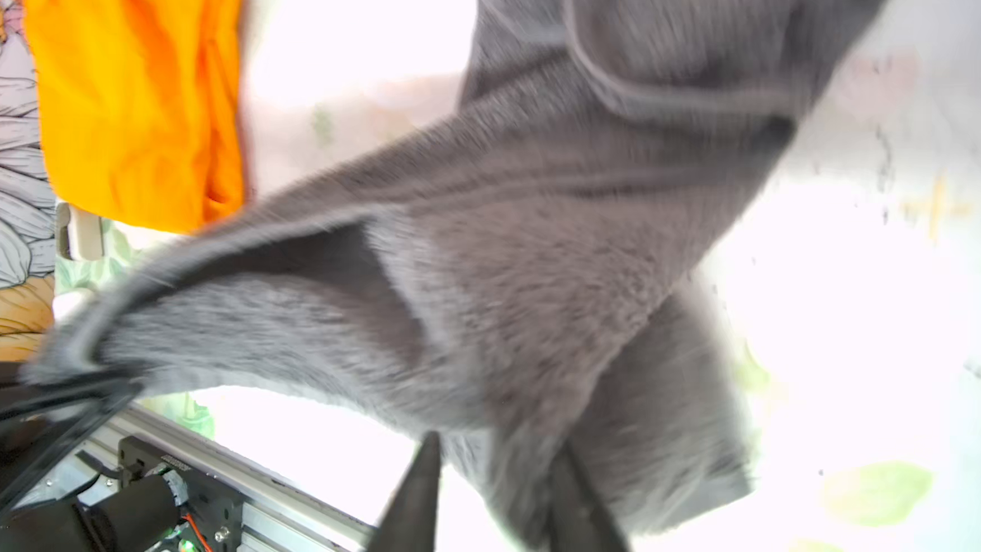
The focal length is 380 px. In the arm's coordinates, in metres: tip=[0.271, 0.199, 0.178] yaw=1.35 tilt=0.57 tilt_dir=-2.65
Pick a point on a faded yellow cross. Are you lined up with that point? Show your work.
Faded yellow cross: at (936, 208)
Going straight down, the gripper lands at: (488, 450)
Error right in the picture ≈ 0.168 m
Error up in the picture ≈ 0.059 m
Picture right, in the arm's axes = (cos(yaw), sin(yaw)) = (cos(1.35), sin(1.35)) = (0.219, 0.976)
Picture up, in the arm's axes = (-sin(yaw), cos(yaw)) = (-0.976, 0.219)
Move = error right × picture right + error up × picture up = 0.168 × (0.219, 0.976) + 0.059 × (-0.976, 0.219) = (-0.021, 0.177) m
Goal = tip + move = (0.271, 0.199) + (-0.021, 0.177) = (0.250, 0.376) m
Distance to move = √((-0.021)² + 0.177²) = 0.178 m
Lined up (within 0.02 m)? 0.178 ≥ 0.02, so no
